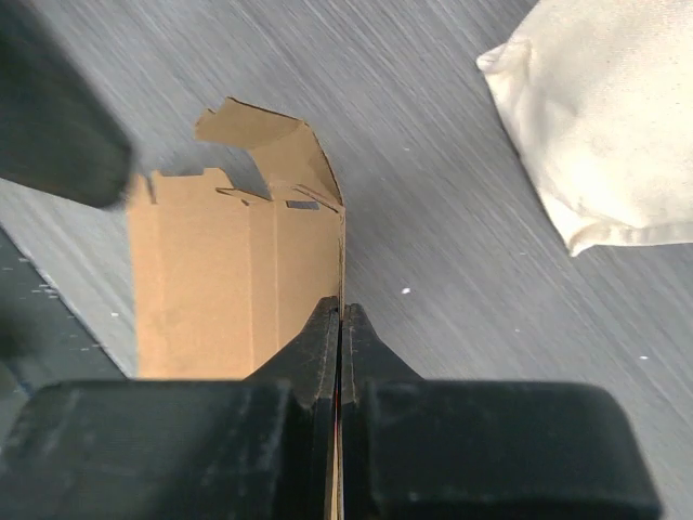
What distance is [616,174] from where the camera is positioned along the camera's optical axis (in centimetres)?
22.3

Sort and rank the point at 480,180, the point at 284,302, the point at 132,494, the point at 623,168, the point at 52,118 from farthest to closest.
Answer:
the point at 480,180, the point at 284,302, the point at 623,168, the point at 52,118, the point at 132,494

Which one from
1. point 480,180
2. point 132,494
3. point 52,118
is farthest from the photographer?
point 480,180

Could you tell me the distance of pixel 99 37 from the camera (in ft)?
0.931

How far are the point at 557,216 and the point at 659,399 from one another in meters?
0.152

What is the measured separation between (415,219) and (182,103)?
17.6 centimetres

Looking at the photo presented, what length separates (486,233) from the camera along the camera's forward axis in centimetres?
28.9

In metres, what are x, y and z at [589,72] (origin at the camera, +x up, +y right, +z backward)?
(0.093, 0.120, -0.208)

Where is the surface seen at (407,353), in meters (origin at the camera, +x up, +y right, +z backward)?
(-0.065, 0.041, -0.293)

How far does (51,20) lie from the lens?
0.930ft

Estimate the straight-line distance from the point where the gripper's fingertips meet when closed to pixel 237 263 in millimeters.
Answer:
142

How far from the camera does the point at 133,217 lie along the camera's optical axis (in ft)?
0.934

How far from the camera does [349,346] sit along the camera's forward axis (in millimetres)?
100

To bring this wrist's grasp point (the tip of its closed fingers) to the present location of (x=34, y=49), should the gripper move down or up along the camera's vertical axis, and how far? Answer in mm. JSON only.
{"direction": "up", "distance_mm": 52}

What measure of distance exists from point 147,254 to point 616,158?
0.287m

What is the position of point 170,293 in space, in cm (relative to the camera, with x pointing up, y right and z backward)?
(-2.2, -11.9, -28.4)

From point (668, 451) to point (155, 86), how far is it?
1.433ft

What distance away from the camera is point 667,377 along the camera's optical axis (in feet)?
0.960

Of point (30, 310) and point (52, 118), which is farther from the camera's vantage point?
point (30, 310)

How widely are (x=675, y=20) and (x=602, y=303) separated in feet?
0.595

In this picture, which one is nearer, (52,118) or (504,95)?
(52,118)

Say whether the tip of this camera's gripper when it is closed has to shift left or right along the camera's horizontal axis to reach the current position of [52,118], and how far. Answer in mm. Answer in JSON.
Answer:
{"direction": "left", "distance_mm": 47}

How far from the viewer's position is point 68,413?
0.033m

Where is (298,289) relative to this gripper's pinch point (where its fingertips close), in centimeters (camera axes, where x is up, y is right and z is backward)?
(-0.1, -2.8, -11.3)

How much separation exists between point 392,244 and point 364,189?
42 mm

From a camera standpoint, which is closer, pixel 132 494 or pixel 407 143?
pixel 132 494

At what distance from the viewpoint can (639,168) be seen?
0.695 ft
